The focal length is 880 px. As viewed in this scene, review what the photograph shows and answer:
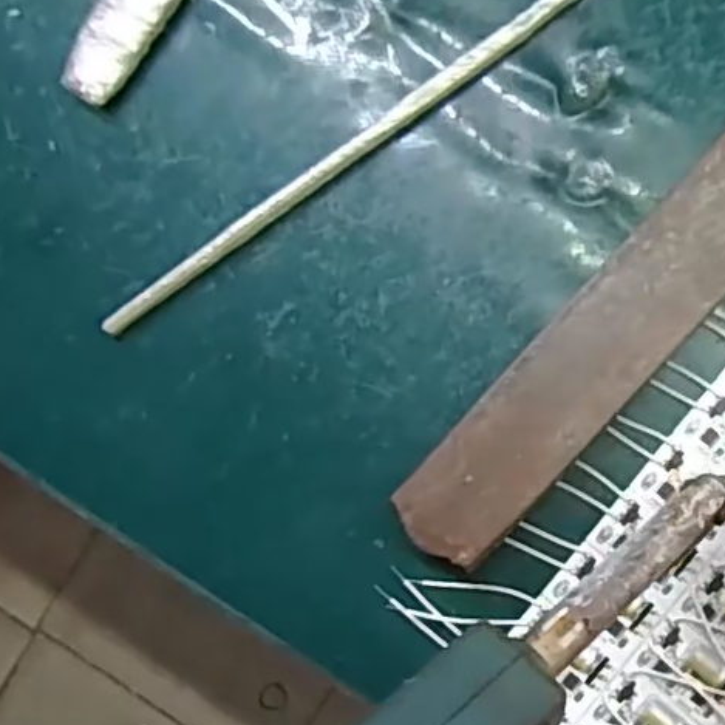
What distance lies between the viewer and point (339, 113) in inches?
12.18

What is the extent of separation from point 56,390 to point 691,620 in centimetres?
22.0

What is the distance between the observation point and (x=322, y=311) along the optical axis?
299 mm

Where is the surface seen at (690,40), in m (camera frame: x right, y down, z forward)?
(0.108, -0.104, 0.289)

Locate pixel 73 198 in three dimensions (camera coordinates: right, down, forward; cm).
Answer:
(-9.3, -5.2, 32.1)

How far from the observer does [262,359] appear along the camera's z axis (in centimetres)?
30.0

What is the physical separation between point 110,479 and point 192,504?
0.029 metres

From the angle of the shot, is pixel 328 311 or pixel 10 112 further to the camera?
pixel 10 112

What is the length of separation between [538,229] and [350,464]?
0.323ft

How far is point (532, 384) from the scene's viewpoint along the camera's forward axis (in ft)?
0.874

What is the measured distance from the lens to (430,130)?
30.2cm

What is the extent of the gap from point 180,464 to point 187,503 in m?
0.013

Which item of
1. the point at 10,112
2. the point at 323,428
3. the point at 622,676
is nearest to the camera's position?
the point at 622,676

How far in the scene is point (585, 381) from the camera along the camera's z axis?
26.3 cm

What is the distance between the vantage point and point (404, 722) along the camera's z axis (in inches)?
6.66

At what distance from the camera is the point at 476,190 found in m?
0.296

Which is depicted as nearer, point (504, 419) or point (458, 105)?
point (504, 419)

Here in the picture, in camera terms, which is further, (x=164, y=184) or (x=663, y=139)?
(x=164, y=184)

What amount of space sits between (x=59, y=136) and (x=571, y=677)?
246 millimetres

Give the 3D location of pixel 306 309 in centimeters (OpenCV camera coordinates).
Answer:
(-1.7, -1.6, 30.0)

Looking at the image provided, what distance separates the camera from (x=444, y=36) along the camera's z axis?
1.002ft

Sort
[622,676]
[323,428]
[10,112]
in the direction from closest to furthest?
[622,676] → [323,428] → [10,112]

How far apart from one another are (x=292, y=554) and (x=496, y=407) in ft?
0.271
